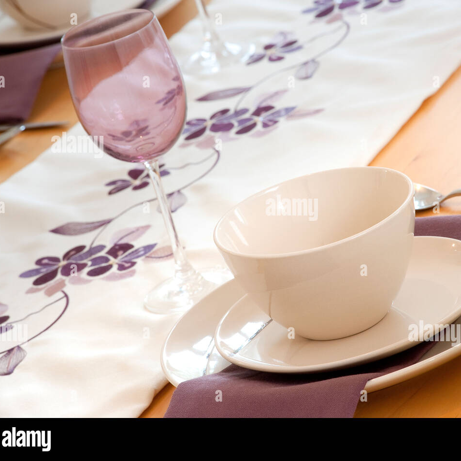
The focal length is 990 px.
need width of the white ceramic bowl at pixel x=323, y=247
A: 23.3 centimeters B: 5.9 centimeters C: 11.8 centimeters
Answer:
C
